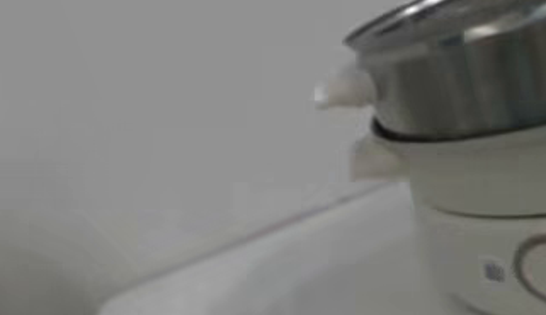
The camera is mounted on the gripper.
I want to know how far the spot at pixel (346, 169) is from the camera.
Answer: The depth is 749 mm.
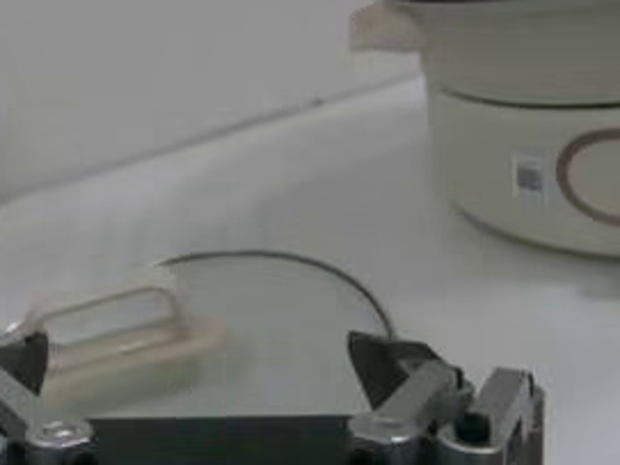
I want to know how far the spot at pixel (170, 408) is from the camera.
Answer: The depth is 394 mm.
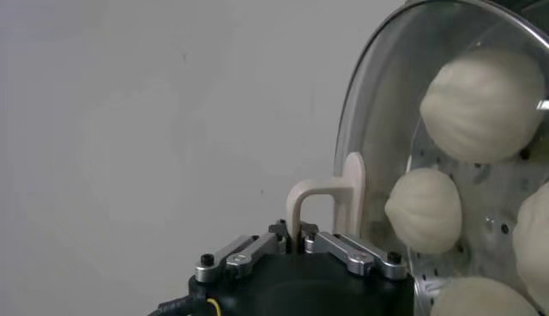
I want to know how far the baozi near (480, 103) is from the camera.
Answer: The depth is 170 mm.
